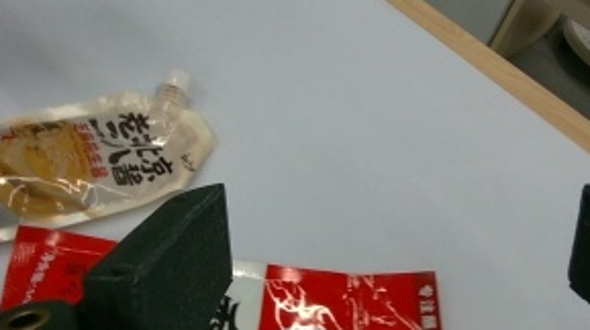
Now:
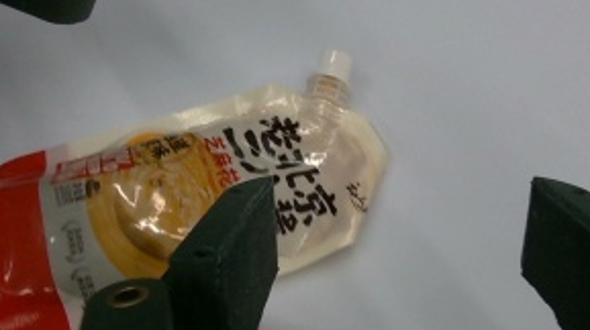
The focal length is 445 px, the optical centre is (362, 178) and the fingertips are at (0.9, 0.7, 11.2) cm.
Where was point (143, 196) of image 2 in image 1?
[22, 156]
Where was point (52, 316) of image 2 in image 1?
out of view
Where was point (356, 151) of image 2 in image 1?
[190, 135]
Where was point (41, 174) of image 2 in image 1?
out of view
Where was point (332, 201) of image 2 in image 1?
[169, 166]
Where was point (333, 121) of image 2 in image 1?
[175, 116]
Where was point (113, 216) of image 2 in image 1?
out of view
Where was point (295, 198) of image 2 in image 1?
[142, 164]
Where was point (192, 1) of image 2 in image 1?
[68, 33]
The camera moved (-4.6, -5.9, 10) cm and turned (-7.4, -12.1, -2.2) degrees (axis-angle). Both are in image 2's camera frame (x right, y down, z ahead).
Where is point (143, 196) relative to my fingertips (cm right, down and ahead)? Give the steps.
In image 1: (22, 156)
Lens distortion: small
Without the rotation = (22, 156) rotated by (7.4, 12.1, 2.2) degrees = (150, 94)
Disparity in y = 94 - 196 = -102 px
Pixels from centre = 94 - 178 = -84 px
Depth = (focal length * move down - pixels from centre * move ahead) / disparity = (445 * (-5.9) - (-84) * 10) / (-102) = (-2625.5 - (-840)) / (-102) = -1785.5 / (-102) = 17.5 cm
Right of the camera = (x - centre x) * depth / focal length = (143 - 362) * 17.5 / 445 = -8.6 cm
Down from the camera = (y - centre y) * depth / focal length = (196 - 178) * 17.5 / 445 = 0.7 cm
From the fingertips = (right, down, depth) - fingertips = (-8.6, 0.7, 17.5) - (0.9, 0.7, 11.2) = (-9.5, 0.0, 6.3) cm
Between the fingers? no
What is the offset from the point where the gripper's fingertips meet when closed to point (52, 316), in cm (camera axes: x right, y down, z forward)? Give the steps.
In image 1: out of view, so can't triangulate
Estimated depth ≈ 15.0 cm
Right of the camera ≈ -10.6 cm
Down from the camera ≈ 4.7 cm
From the fingertips = (right, down, depth) - fingertips = (-10.6, 4.7, 15.0) - (0.9, 0.7, 11.2) = (-11.5, 4.0, 3.8) cm
Between the fingers? no
